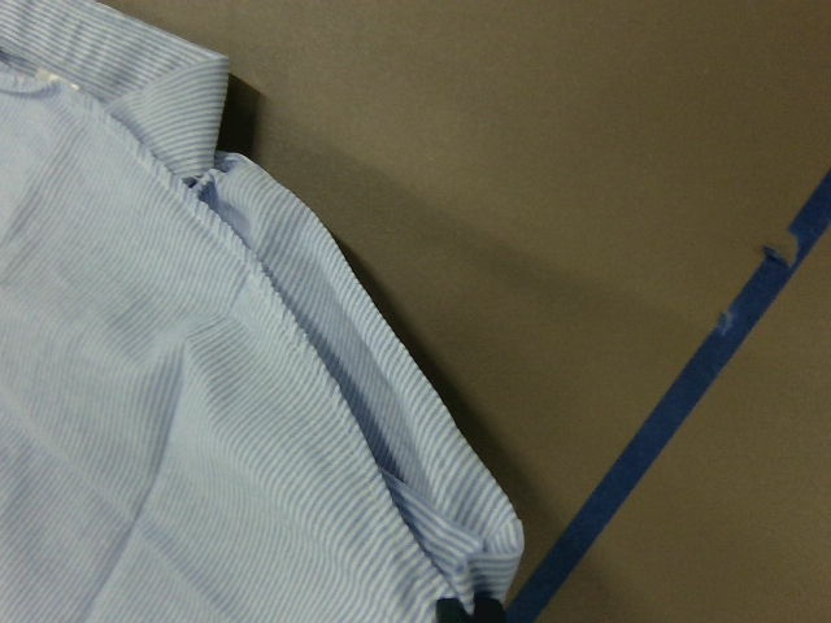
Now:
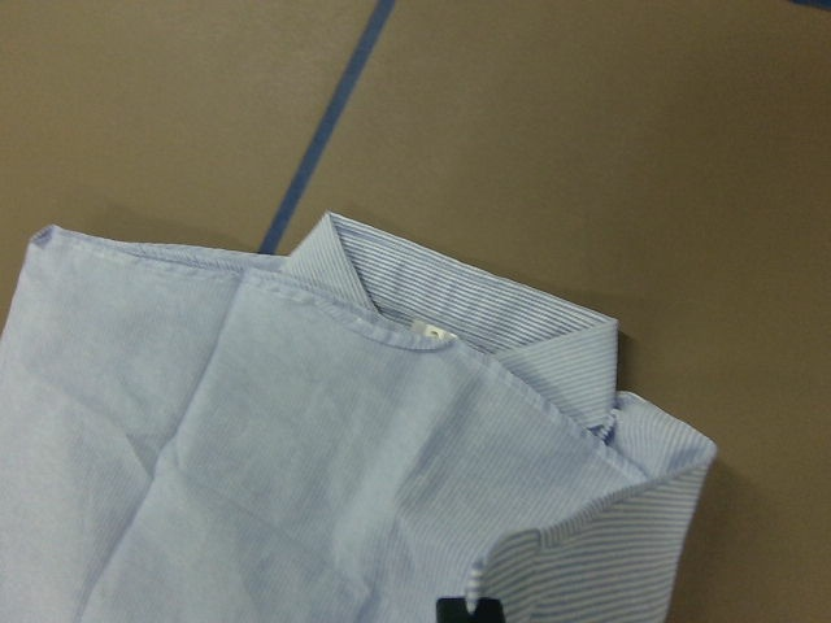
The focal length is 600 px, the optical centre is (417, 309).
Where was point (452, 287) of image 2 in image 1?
[78, 28]
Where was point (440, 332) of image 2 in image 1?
[56, 77]
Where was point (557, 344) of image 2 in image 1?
[156, 81]
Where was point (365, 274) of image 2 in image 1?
out of view
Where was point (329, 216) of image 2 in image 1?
out of view
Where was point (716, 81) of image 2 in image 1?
out of view
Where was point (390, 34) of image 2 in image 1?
out of view
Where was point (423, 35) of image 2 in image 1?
out of view
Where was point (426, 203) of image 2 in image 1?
out of view
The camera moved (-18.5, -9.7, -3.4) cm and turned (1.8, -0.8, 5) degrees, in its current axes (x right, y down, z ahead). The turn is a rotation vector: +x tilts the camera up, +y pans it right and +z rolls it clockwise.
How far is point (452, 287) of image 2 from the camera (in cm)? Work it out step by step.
In image 1: (78, 28)
Lens distortion: small
Corrected for the turn = (78, 28) rotated by (-1.8, 0.8, -5) degrees = (72, 82)
Parallax in x = 72 − 452 = -380 px
Pixels from centre = 72 − 417 = -345 px
Depth = (focal length × move right − pixels from centre × move ahead) ÷ parallax = (600 × (-18.5) − (-345) × (-3.4)) ÷ (-380) = (-11100 − 1173) ÷ (-380) = -12273 ÷ (-380) = 32.3 cm
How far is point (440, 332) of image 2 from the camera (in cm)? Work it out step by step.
In image 1: (56, 77)
Lens distortion: small
Corrected for the turn = (56, 77) rotated by (-1.8, 0.8, -5) degrees = (53, 131)
Parallax in x = 53 − 440 = -387 px
Pixels from centre = 53 − 417 = -364 px
Depth = (focal length × move right − pixels from centre × move ahead) ÷ parallax = (600 × (-18.5) − (-364) × (-3.4)) ÷ (-387) = (-11100 − 1237.6) ÷ (-387) = -12337.6 ÷ (-387) = 31.9 cm
